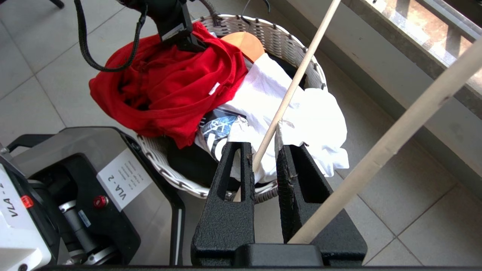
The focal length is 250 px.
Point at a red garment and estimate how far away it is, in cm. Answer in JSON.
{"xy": [153, 96], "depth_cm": 39.0}
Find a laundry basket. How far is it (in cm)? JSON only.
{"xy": [281, 44], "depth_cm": 48.2}
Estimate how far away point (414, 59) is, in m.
0.52
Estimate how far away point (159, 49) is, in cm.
40.0
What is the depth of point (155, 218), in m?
0.50
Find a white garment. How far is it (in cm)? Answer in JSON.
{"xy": [313, 114], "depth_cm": 37.3}
